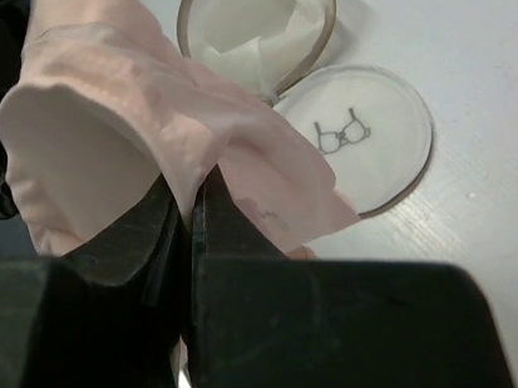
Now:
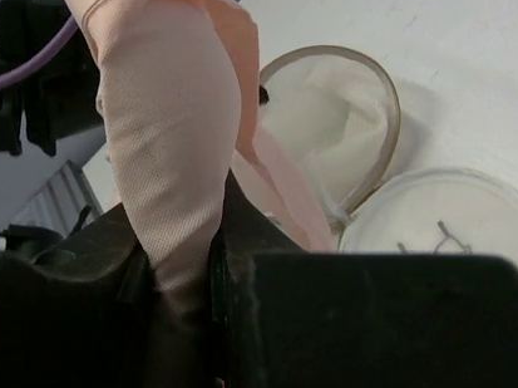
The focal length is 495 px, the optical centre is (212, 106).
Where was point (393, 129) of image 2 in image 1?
[327, 29]
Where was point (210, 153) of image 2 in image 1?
moved
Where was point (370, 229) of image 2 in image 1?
[295, 108]
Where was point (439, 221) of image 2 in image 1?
[350, 107]
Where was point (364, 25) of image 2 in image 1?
out of view
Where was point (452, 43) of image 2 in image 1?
out of view
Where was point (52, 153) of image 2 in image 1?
moved
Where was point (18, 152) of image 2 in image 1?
moved
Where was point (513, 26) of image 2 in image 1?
out of view
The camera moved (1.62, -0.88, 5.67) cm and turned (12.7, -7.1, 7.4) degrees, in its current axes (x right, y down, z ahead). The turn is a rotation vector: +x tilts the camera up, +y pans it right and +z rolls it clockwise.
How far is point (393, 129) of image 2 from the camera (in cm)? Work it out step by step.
In image 1: (327, 29)
Lens distortion: small
With the camera's turn undone = (327, 29) rotated by (-12.7, 7.1, -7.4) degrees = (388, 120)
Disparity in y = 120 - 129 = -9 px, too small to triangulate
Depth by eye ≈ 43.9 cm
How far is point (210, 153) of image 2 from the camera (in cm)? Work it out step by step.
In image 1: it moved, so can't triangulate
Depth by eye ≈ 9.2 cm
